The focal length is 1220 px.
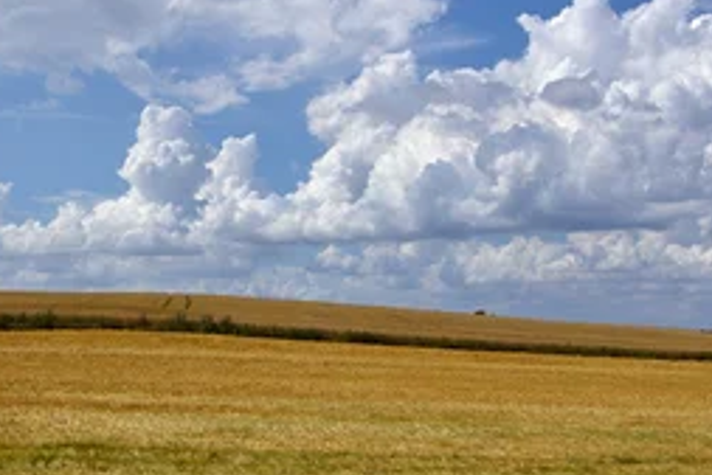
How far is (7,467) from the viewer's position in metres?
19.7

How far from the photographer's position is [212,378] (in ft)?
136

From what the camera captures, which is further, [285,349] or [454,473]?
[285,349]

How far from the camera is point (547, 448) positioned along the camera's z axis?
26.6m

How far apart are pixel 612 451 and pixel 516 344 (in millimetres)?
48863

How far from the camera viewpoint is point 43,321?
6681cm

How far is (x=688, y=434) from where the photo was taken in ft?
102

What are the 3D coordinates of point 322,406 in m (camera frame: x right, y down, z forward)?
(-0.96, 4.62, 33.66)

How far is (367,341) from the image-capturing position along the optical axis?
7119 centimetres

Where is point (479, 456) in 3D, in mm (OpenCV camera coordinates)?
(2381, 4304, 24557)

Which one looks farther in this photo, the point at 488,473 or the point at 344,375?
the point at 344,375

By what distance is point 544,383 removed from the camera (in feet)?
157

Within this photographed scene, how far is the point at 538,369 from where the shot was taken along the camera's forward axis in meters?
56.7

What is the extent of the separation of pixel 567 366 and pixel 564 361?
4.76 meters

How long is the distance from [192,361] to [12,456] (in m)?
28.3

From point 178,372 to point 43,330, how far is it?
24.4 meters

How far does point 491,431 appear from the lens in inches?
1161

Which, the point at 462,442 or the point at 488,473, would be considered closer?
the point at 488,473

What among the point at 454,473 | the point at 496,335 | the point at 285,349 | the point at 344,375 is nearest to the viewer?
the point at 454,473

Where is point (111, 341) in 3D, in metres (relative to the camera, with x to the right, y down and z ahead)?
(-12.02, 5.14, 59.13)

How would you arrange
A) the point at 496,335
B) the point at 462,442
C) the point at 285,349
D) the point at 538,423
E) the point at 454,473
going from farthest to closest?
the point at 496,335 → the point at 285,349 → the point at 538,423 → the point at 462,442 → the point at 454,473

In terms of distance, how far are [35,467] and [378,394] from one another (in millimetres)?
19591

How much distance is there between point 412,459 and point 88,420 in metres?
8.02
